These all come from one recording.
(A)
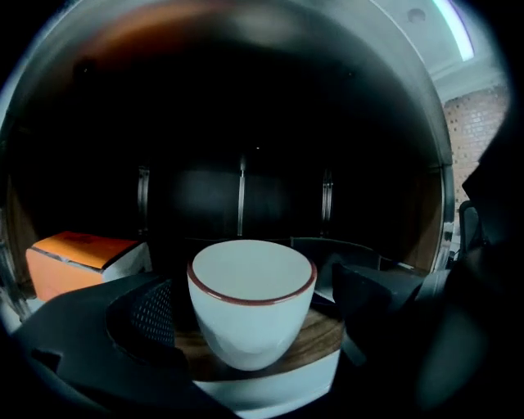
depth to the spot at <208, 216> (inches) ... 15.9
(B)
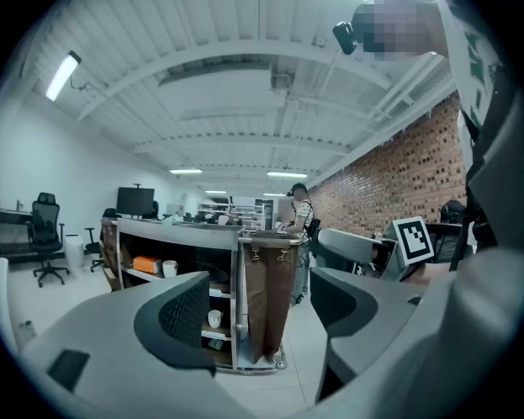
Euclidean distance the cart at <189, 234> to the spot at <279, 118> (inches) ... 95.4
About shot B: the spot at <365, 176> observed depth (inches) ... 82.8
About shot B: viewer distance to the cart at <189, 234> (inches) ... 21.2
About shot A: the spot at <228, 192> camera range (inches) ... 16.3
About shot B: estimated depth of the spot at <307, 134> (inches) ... 94.8
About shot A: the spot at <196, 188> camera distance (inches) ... 15.4
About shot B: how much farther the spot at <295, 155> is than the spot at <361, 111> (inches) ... 80.6
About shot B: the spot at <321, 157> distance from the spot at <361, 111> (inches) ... 78.7
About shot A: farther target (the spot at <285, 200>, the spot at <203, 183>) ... spot at <285, 200>
